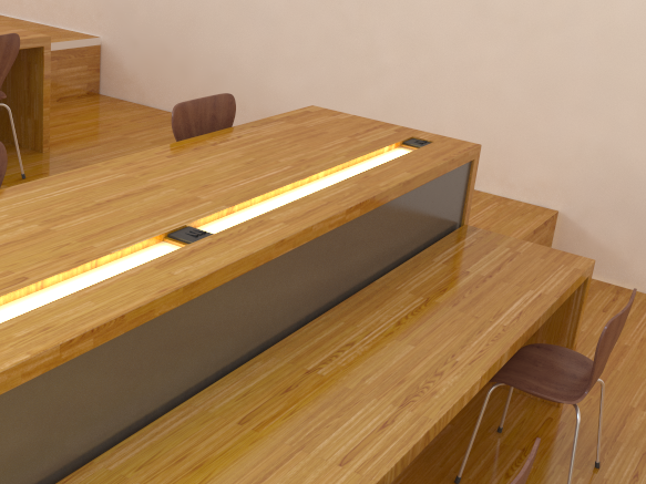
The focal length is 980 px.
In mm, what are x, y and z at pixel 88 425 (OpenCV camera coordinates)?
(-493, 386, 2059)

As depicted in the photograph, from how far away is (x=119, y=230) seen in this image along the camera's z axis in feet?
8.17

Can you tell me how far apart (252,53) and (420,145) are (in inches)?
95.8

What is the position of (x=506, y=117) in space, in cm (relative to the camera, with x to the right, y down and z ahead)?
(97, -65, 518)

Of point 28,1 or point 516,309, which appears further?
point 28,1

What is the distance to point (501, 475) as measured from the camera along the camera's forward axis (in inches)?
130

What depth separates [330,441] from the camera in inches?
88.6

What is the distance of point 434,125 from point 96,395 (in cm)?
363

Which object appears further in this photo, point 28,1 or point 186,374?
point 28,1

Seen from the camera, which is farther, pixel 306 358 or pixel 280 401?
pixel 306 358

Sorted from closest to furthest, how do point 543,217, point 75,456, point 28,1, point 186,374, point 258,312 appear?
point 75,456
point 186,374
point 258,312
point 543,217
point 28,1

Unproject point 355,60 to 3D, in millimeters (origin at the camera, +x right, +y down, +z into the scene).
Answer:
(181, -1022, 5532)

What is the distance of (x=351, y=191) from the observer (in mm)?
3030

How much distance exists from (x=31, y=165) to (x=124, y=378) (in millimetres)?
3029

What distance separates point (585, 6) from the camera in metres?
4.84

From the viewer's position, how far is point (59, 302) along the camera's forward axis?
206 centimetres

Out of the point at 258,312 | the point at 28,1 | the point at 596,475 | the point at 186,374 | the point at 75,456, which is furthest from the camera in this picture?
the point at 28,1

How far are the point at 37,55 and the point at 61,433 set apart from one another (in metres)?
3.38

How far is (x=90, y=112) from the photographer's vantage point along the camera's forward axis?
603cm

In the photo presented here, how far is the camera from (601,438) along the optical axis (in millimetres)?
3608

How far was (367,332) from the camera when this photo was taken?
9.24ft

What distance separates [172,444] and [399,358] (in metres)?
0.76

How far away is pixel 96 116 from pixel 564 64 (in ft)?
9.08
